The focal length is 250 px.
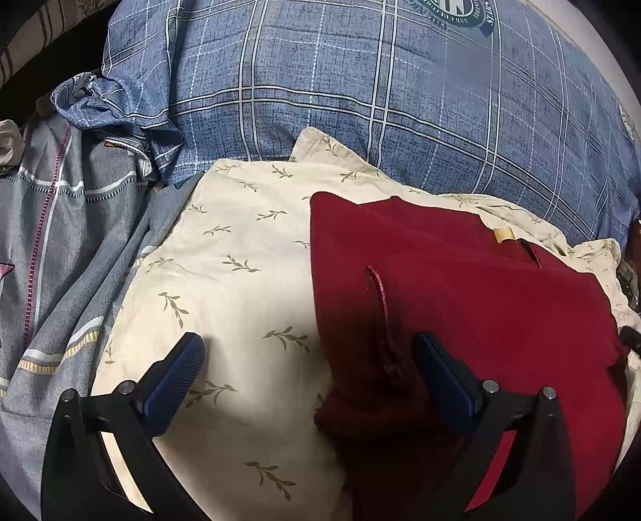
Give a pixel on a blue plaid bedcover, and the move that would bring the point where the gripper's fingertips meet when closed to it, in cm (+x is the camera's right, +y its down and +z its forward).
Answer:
(359, 100), offset (5.5, -20.8, 8.9)

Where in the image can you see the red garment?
(461, 289)

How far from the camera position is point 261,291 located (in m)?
0.132

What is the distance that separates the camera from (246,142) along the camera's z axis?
0.255 meters

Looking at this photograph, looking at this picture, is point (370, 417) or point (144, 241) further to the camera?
point (144, 241)

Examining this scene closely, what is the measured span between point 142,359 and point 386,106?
302 mm

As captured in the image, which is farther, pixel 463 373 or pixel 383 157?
pixel 383 157

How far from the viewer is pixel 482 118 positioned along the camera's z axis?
0.206 metres

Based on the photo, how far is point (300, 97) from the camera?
8.74 inches

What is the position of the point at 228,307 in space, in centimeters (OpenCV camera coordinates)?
(-4.2, 2.4, 12.4)

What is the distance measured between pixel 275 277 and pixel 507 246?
235 millimetres

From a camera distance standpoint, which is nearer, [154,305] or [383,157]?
[154,305]

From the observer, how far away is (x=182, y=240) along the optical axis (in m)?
0.176

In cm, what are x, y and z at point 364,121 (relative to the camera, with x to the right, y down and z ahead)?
(6.0, -15.1, 22.8)

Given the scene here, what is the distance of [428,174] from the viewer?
9.94 inches

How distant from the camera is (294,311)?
131 mm

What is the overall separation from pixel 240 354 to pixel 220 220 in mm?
115

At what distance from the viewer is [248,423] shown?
94 millimetres

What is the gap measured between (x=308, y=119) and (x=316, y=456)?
0.923ft
